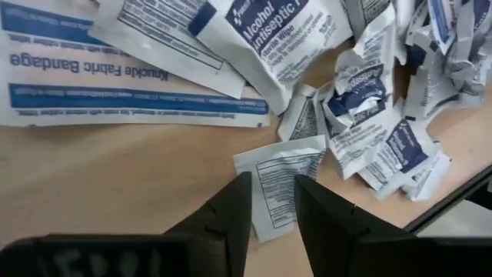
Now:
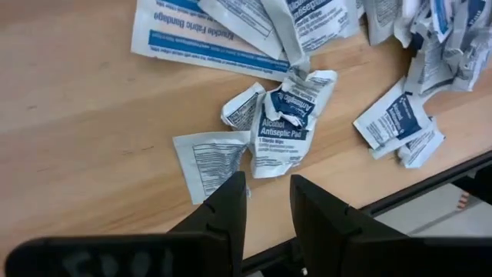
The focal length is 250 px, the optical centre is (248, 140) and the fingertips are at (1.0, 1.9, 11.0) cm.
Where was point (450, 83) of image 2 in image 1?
[453, 100]
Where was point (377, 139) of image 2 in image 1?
[378, 178]
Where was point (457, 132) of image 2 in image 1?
[461, 150]
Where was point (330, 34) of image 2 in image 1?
[313, 51]
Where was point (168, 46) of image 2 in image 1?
[55, 104]
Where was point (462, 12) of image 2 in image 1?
[466, 16]
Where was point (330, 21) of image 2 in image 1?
[310, 35]
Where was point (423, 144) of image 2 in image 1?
[428, 170]
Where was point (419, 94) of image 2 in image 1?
[423, 117]
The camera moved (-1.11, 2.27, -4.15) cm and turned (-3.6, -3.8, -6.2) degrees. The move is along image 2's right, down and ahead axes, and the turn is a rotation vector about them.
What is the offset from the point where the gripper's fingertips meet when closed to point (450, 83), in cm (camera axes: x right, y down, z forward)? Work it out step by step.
In image 1: (453, 100)
Lens distortion: small
Corrected for the turn = (453, 100) rotated by (3.6, 3.8, 6.2) degrees = (489, 106)
Disparity in x = 489 - 450 = 39 px
Pixels from centre = 489 - 248 = 241 px
Depth = (focal length * move right - pixels from centre * move ahead) / disparity = (250 * (-1.11) - 241 * (-4.15)) / 39 = (-277.5 - (-1000.15)) / 39 = 722.65 / 39 = 18.5 cm
Right of the camera: about 15.2 cm
Down from the camera: about -4.3 cm
Offset = (right, down, depth) - fingertips = (15.2, -4.3, 18.5) - (1.0, 1.9, 11.0) = (14.2, -6.2, 7.5) cm
Would the fingertips close on that exact spot? no
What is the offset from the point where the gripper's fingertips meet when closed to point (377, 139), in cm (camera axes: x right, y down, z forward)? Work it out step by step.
In image 1: (378, 178)
Lens distortion: small
Corrected for the turn = (378, 178) rotated by (3.6, 3.8, 6.2) degrees = (394, 178)
Disparity in y = 178 - 139 = 39 px
Pixels from centre = 178 - 140 = 38 px
Depth = (focal length * move down - pixels from centre * move ahead) / disparity = (250 * 2.27 - 38 * (-4.15)) / 39 = (567.5 - (-157.7)) / 39 = 725.2 / 39 = 18.6 cm
Right of the camera = (x - centre x) * depth / focal length = (377 - 248) * 18.6 / 250 = 9.6 cm
Down from the camera = (y - centre y) * depth / focal length = (139 - 140) * 18.6 / 250 = -0.1 cm
Offset = (right, down, depth) - fingertips = (9.6, -0.1, 18.6) - (1.0, 1.9, 11.0) = (8.6, -2.0, 7.6) cm
Would the fingertips close on that exact spot? no
